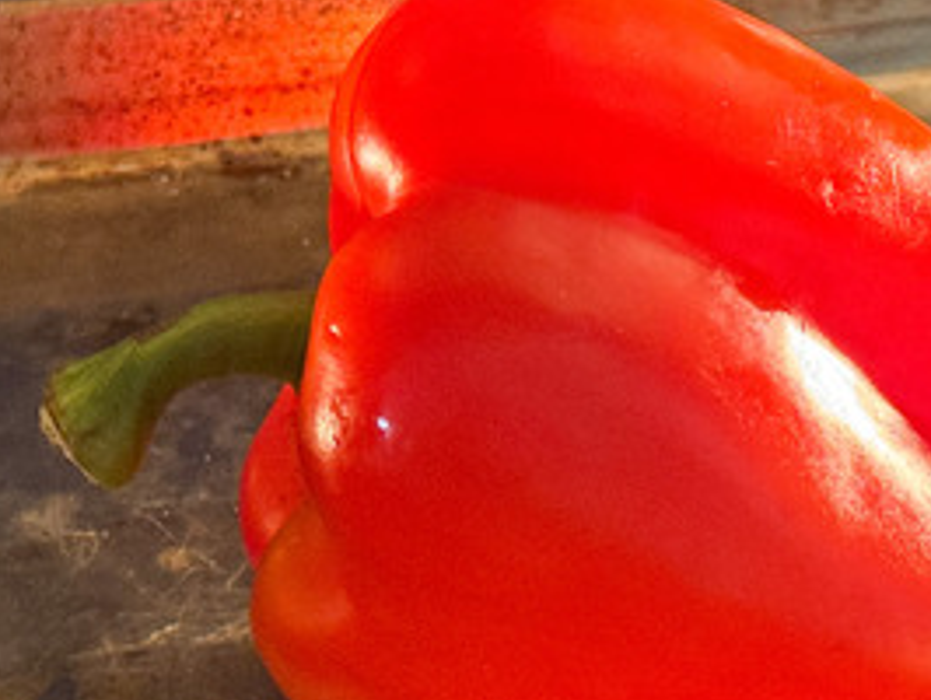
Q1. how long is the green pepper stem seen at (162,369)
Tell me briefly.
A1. It measures roughly 34 mm.

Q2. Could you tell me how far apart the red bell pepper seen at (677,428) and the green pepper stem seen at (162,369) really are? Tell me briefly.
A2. They're about 63 mm apart.

